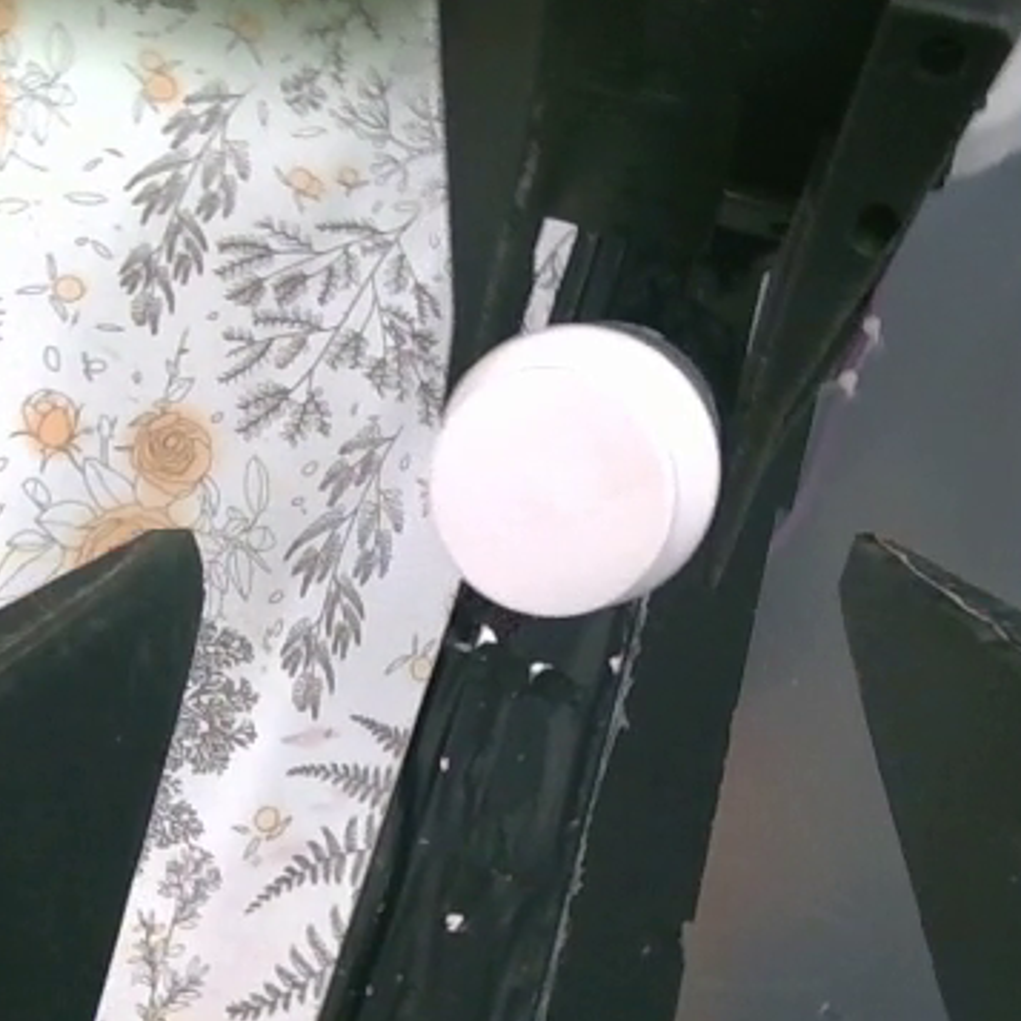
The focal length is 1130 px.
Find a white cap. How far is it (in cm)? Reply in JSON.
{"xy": [576, 456], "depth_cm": 17.0}
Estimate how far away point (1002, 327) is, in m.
0.621
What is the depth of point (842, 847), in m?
0.468
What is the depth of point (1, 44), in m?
0.388
